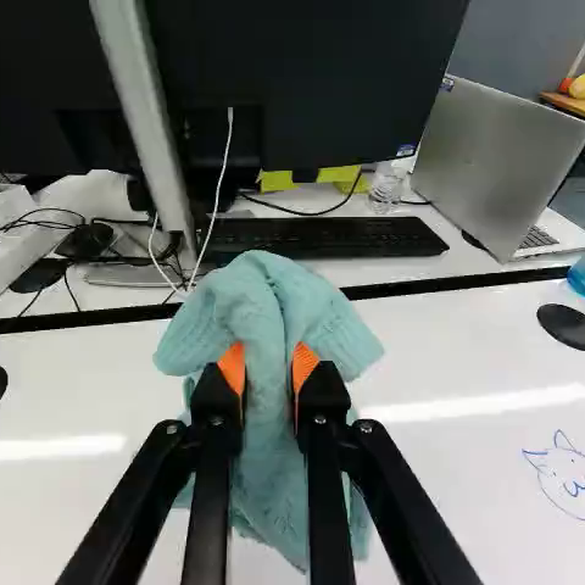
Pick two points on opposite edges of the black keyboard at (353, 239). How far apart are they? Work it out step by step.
Physical size ≈ 41.6 cm
Endpoints: (210, 241), (440, 239)
Apparent size = √((440 - 210)² + (241 - 239)²) = 230 px
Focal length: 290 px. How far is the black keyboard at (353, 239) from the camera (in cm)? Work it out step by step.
Distance = focal length · physical size / apparent size = 290 · 41.6 / 230 = 52.5 cm
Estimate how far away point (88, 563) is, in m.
0.079
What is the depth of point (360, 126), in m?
0.434
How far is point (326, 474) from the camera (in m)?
0.104
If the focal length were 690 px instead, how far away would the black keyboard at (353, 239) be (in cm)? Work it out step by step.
Distance = focal length · physical size / apparent size = 690 · 41.6 / 230 = 124.8 cm
